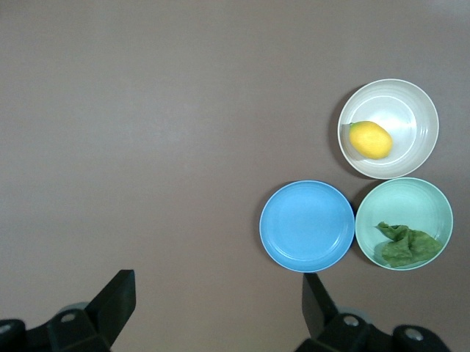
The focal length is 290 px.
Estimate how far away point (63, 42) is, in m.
0.597
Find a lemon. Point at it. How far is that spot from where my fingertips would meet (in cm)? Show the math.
Where the fingertips would meet: pixel (219, 286), depth: about 16.4 cm
Lemon: pixel (369, 138), depth: about 53.7 cm
Ahead = object depth - fingertip depth = 53.7 - 16.4 = 37.3 cm
Right of the fingertips: about 26.1 cm
Down from the fingertips: about -13.9 cm
Total distance = sqrt(ahead^2 + right^2 + down^2) = sqrt(37.3^2 + 26.1^2 + (-13.9)^2) = 47.6 cm
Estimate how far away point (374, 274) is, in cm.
62.2
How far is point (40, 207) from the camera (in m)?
0.642
